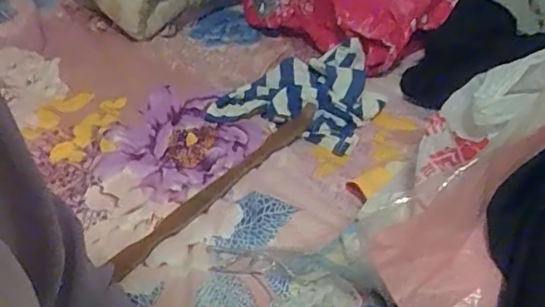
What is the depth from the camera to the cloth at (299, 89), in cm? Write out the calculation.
Opposite edges: (205, 118), (363, 51)
Actual span across the view ≈ 27.0 cm
Apparent span = √((363 − 205)² + (118 − 51)²) = 172 px
Focal length ≈ 550 px
Depth = focal length × actual span ÷ apparent span = 550 × 27.0 ÷ 172 = 86.3 cm
